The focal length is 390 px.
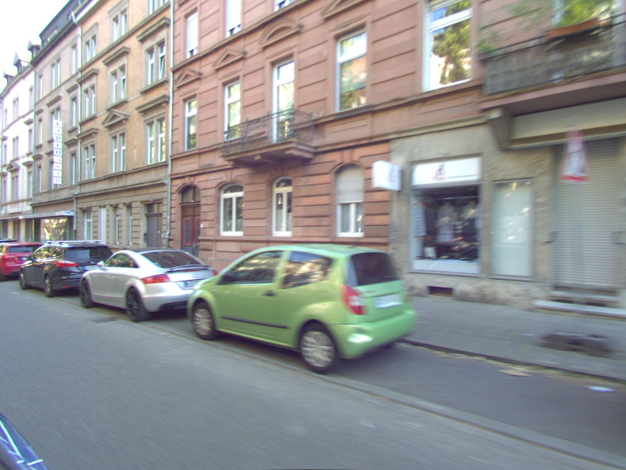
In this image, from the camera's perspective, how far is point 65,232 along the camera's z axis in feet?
90.3

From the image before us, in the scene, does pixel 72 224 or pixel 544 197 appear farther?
pixel 72 224

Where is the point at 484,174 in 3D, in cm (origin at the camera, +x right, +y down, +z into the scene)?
(369, -126, 837)

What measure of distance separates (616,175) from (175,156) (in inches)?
587

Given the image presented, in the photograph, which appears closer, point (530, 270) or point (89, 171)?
point (530, 270)

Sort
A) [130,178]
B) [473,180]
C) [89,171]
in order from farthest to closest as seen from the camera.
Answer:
1. [89,171]
2. [130,178]
3. [473,180]

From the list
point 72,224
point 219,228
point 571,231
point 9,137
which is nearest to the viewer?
point 571,231

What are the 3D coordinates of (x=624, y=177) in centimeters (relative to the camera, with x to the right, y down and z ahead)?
(546, -98, 684)

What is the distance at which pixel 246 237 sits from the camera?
1364 centimetres

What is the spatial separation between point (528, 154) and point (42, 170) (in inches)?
1296

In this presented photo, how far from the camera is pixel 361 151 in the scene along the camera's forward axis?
10.5m

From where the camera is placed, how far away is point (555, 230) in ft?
24.9

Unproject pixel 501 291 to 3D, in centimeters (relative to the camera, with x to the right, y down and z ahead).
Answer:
(389, 114, 806)

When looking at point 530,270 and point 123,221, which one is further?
point 123,221

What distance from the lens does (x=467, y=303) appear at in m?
8.45

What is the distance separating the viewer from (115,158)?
21.7m

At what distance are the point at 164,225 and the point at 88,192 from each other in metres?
9.27

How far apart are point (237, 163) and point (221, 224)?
309cm

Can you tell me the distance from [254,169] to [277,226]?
2096mm

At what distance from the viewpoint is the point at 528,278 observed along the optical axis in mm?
7811

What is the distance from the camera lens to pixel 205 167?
1541cm

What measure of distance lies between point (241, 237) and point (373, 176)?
566 cm

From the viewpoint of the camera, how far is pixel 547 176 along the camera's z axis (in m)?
7.63
